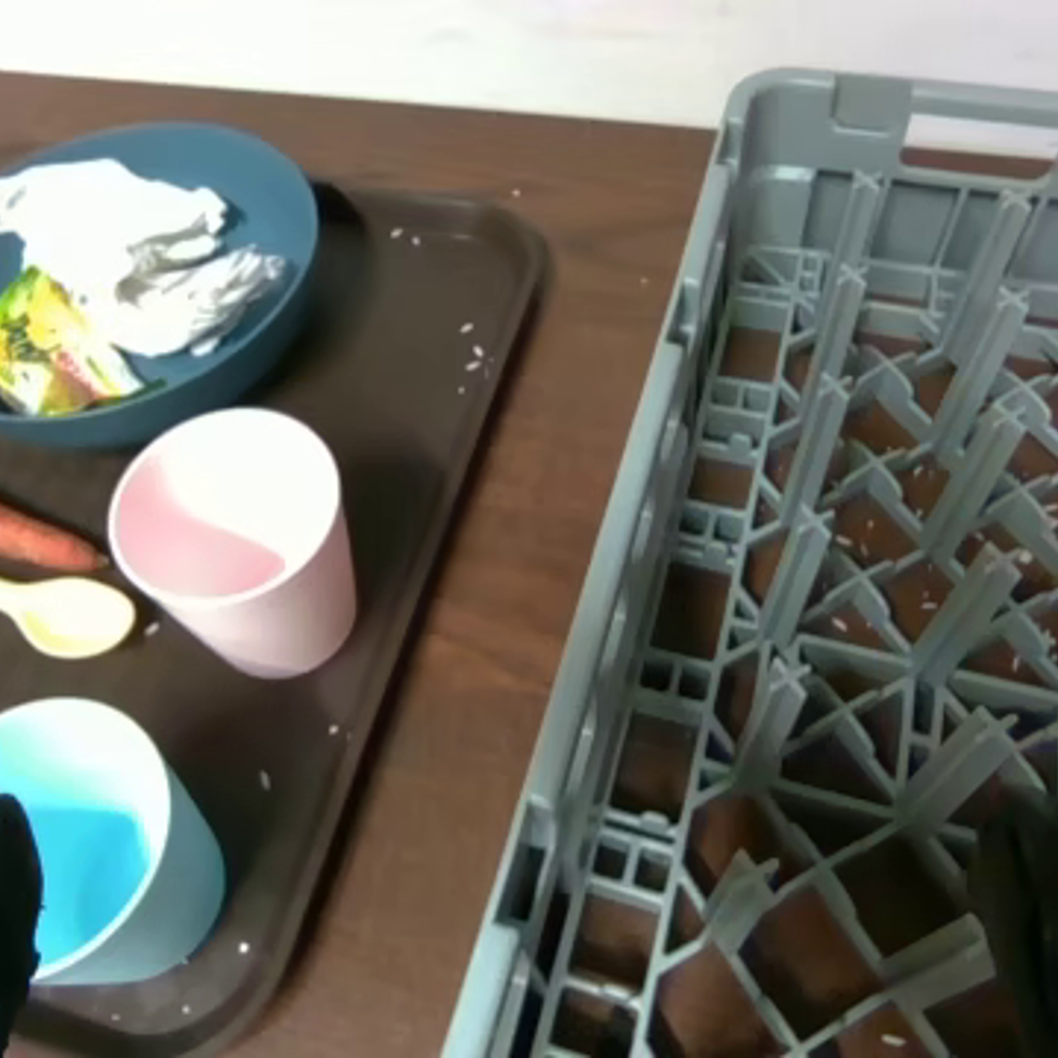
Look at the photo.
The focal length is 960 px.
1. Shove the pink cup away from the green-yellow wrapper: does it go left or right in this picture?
right
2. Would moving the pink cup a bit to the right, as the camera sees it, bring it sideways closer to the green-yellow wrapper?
no
